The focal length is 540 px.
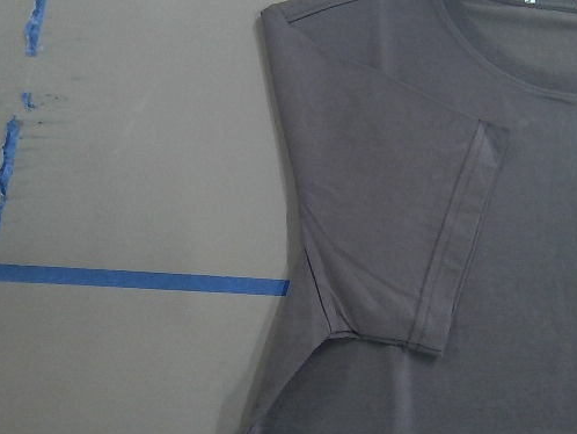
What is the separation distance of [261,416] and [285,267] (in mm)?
88

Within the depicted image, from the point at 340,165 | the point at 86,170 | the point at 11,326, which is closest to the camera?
the point at 11,326

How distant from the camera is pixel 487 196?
0.367 m

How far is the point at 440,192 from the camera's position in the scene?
1.191 ft

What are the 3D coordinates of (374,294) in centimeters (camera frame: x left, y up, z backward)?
(-5.4, -4.8, -33.5)

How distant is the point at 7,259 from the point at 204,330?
12.2 cm

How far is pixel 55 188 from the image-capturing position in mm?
332

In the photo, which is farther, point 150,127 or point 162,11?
point 162,11

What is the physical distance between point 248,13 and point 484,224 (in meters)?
0.223

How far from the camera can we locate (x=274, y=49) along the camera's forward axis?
1.252 ft

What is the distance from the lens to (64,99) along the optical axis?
35.1 centimetres

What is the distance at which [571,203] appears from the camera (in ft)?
1.228

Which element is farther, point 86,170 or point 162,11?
point 162,11

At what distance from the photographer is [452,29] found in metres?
0.409

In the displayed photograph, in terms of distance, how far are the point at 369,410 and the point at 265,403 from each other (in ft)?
0.202

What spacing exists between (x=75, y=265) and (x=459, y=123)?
0.271 m

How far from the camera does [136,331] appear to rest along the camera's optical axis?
12.31 inches

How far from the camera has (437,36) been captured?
0.405 meters

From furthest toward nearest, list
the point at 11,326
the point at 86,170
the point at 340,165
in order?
the point at 340,165, the point at 86,170, the point at 11,326

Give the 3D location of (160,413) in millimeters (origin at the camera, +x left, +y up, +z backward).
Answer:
(71, -109, -301)

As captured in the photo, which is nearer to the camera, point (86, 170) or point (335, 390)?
point (335, 390)

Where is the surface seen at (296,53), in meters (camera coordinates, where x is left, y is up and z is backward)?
(-0.005, 0.116, -0.383)

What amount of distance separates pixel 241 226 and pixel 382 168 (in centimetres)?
10.4
